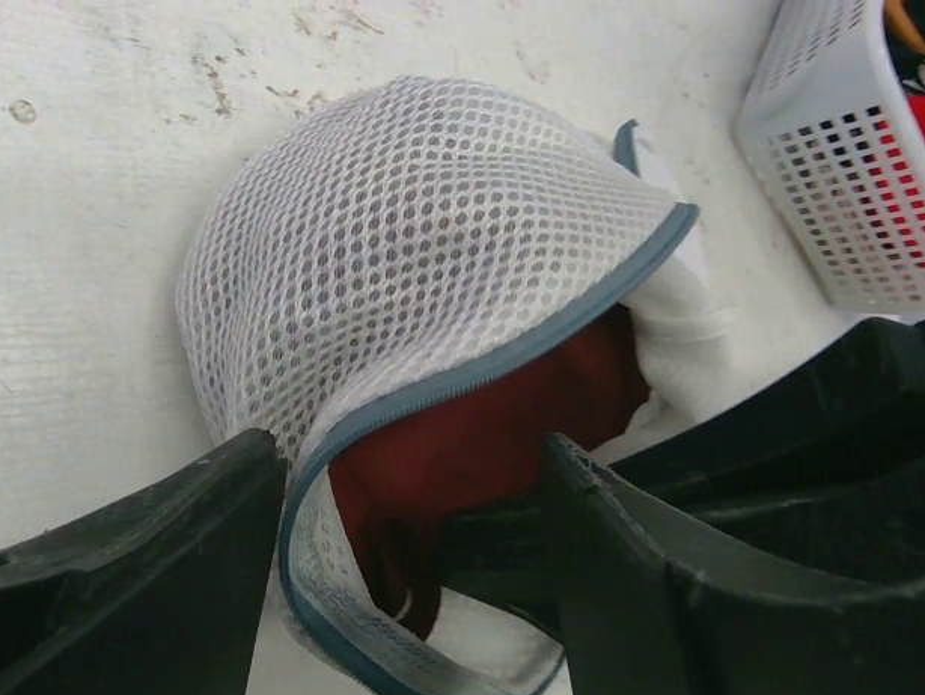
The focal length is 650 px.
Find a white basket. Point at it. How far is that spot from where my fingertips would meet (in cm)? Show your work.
Where the fingertips would meet: pixel (406, 444), depth ≈ 14.9 cm
White basket: pixel (824, 128), depth ≈ 41.3 cm
Ahead = object depth − fingertip depth = 41.3 − 14.9 = 26.4 cm
Right of the fingertips ≈ 25.9 cm
Down from the fingertips ≈ -17.1 cm
Total distance = √(ahead² + right² + down²) = √(26.4² + 25.9² + (-17.1)²) = 40.7 cm
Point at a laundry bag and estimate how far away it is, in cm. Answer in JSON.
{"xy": [434, 229], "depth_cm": 14.9}
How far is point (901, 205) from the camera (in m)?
0.417
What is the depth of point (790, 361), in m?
0.466
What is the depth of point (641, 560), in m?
0.077
